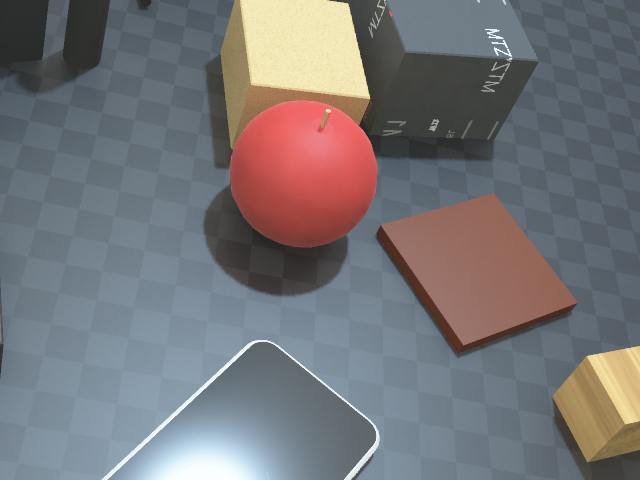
How far is the tile seen at column 475, row 271 from me, looking through this camera, in m? Leave out the unit.
Answer: 0.549
what's the real distance the tile seen at column 475, row 271 to pixel column 405, row 280
In m, please. Leave out the unit.
Answer: 0.038
Compute the depth of the box seen at column 290, row 59 in camera coordinates. In m, please. Leave out the unit.
Answer: 0.550
